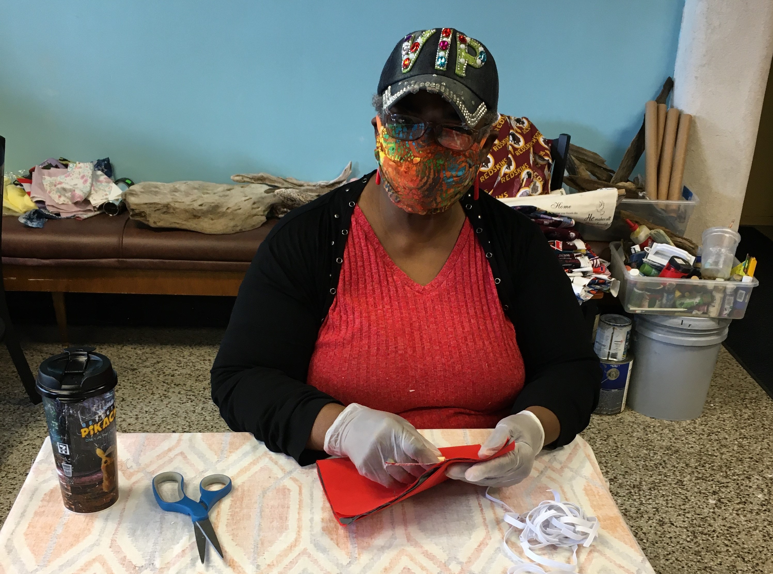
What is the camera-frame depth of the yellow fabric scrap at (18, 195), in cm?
287.1
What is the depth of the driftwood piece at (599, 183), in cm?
280.1
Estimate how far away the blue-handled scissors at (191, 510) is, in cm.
93.4
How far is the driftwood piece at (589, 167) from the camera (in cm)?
299.6
